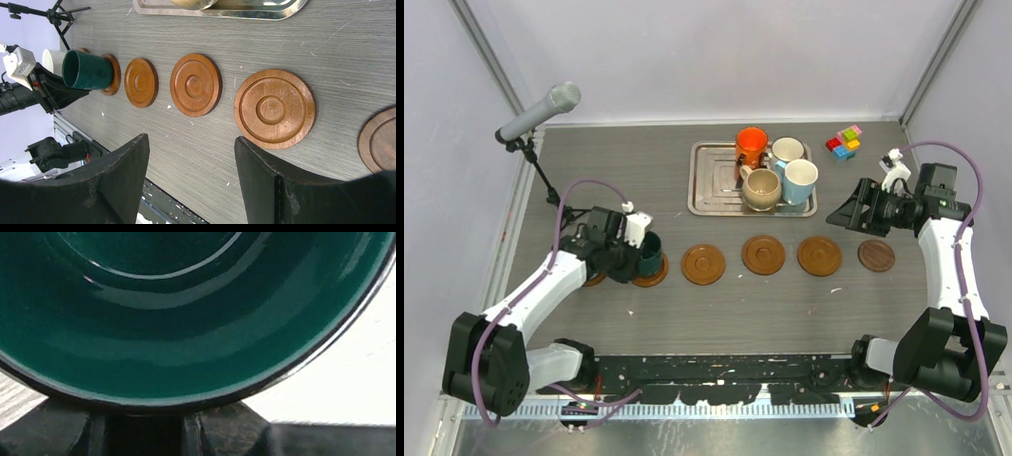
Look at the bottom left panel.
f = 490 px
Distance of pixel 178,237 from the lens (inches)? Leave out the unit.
6

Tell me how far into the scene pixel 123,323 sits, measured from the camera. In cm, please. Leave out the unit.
12

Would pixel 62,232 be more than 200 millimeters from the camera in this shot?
No.

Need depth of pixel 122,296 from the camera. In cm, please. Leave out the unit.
14

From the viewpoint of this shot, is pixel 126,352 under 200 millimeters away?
Yes.

